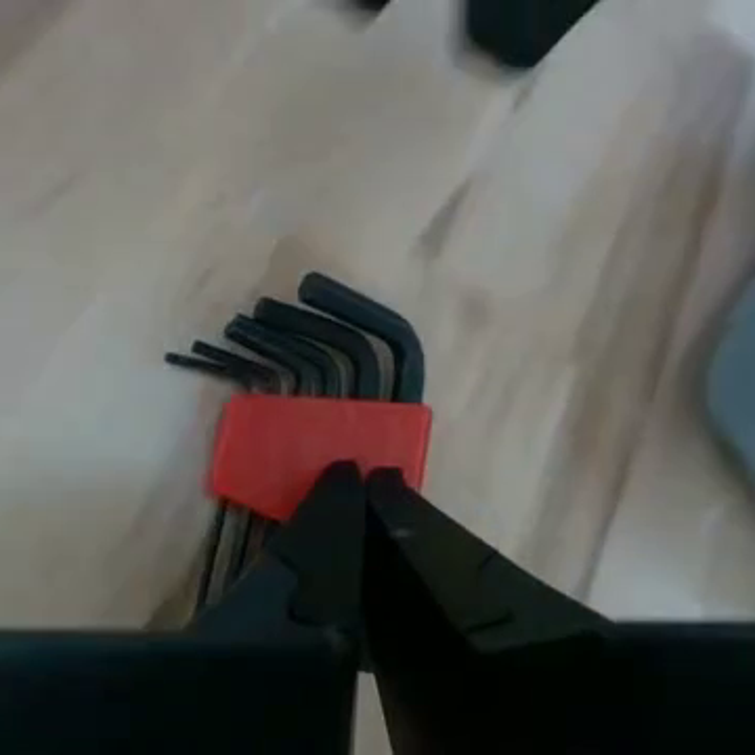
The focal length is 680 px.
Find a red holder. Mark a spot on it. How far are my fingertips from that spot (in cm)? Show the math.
Where the fingertips would meet: pixel (366, 502), depth ≈ 11.0 cm
Red holder: pixel (319, 435), depth ≈ 10.3 cm
Ahead = object depth - fingertip depth = 10.3 - 11.0 = -0.7 cm
Right of the fingertips ≈ -0.8 cm
Down from the fingertips ≈ -1.1 cm
Straight-line distance = sqrt(ahead^2 + right^2 + down^2) = sqrt((-0.7)^2 + (-0.8)^2 + (-1.1)^2) = 1.5 cm
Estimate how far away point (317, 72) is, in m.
0.124
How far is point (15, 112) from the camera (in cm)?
10.3
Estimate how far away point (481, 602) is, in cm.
6.3
